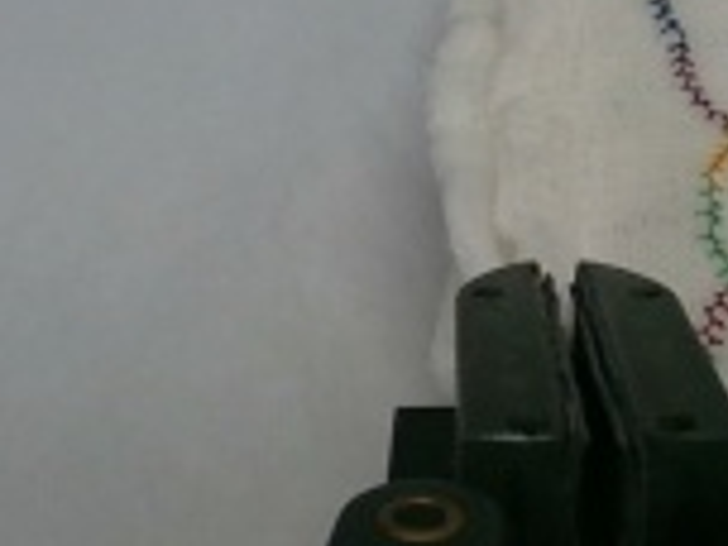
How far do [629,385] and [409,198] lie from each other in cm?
7.7

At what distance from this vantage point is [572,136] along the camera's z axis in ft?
0.421

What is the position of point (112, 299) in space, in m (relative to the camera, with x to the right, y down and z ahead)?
(-0.034, 0.004, 0.148)

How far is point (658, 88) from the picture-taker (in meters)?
0.141

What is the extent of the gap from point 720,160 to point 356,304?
0.052 metres

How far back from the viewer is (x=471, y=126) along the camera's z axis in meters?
0.132

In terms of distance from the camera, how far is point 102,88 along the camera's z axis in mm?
167

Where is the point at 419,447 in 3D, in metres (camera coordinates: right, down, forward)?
(0.005, 0.014, 0.084)

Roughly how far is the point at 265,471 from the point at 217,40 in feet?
0.240

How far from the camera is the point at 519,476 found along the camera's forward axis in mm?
74

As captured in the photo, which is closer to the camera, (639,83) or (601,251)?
(601,251)

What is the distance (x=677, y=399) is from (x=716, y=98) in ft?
0.245

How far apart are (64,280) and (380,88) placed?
5.5 centimetres

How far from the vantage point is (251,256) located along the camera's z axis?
0.490 ft

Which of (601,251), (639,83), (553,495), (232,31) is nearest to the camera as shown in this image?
(553,495)

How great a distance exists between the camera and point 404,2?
0.172 metres

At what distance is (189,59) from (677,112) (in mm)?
77

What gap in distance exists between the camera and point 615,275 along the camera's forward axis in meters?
0.096

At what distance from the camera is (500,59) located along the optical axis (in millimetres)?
146

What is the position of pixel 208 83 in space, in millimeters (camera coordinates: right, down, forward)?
(-24, -29, 166)

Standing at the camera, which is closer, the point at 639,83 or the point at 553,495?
the point at 553,495

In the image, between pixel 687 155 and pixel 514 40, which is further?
pixel 514 40

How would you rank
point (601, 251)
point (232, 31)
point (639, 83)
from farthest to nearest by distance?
point (232, 31) > point (639, 83) > point (601, 251)
